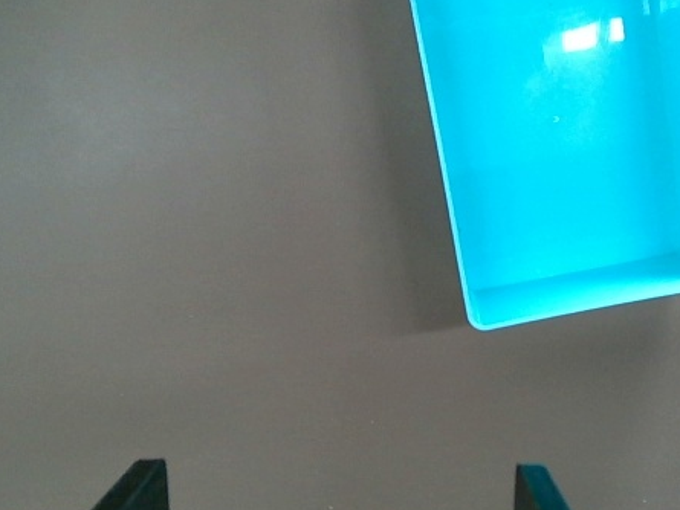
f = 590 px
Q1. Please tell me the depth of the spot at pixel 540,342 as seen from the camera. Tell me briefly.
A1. 59.0 centimetres or so.

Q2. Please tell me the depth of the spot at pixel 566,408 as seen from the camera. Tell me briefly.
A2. 59.9 centimetres or so.

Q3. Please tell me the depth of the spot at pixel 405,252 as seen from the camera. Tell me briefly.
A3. 58.9 centimetres or so.

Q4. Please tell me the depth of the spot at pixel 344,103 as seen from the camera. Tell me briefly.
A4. 57.1 centimetres or so.

